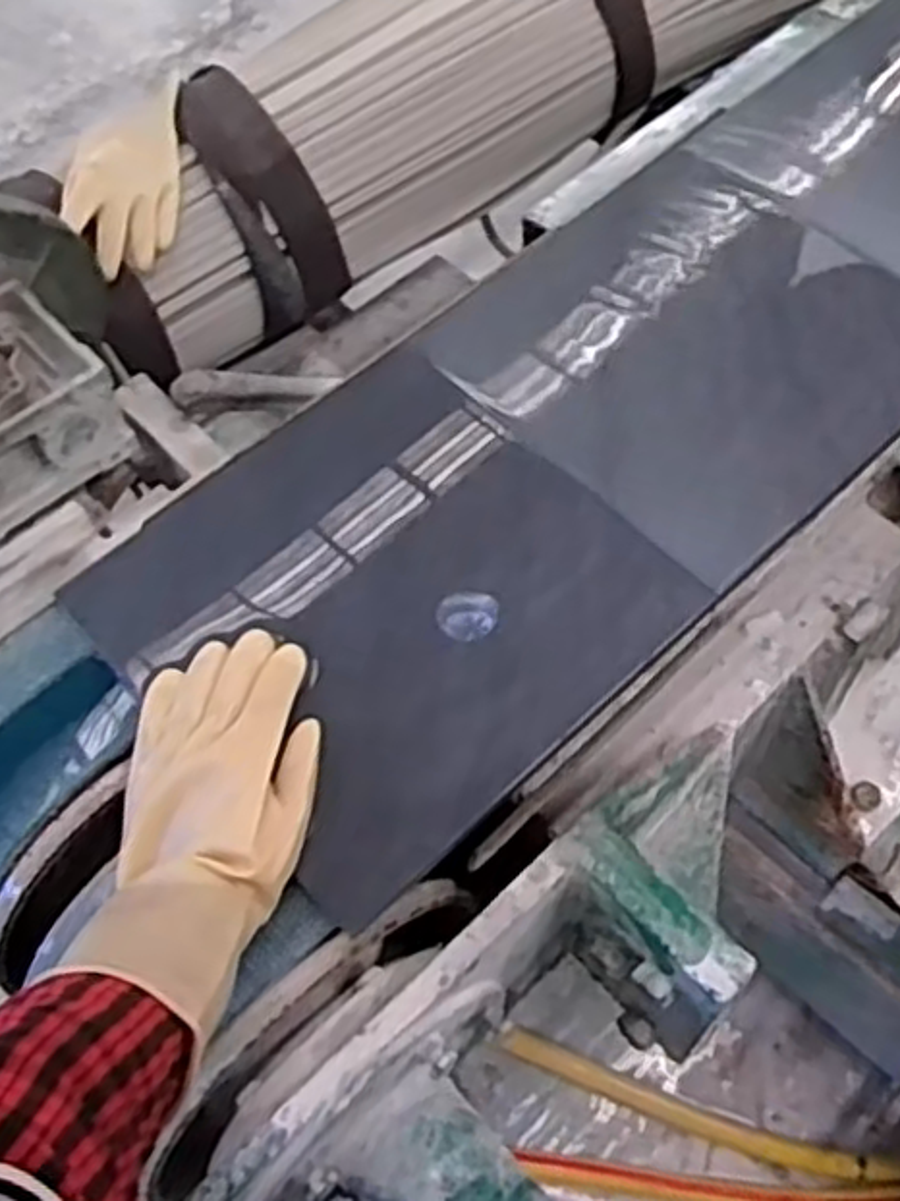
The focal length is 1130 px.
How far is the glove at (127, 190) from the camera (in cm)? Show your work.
Edge pixels: (173, 78), (111, 280)
Physical size ≈ 20.0 cm
Apparent size = √((173 - 111)² + (280 - 78)²) = 211 px
Distance = focal length × physical size / apparent size = 1130 × 20.0 / 211 = 107.1 cm
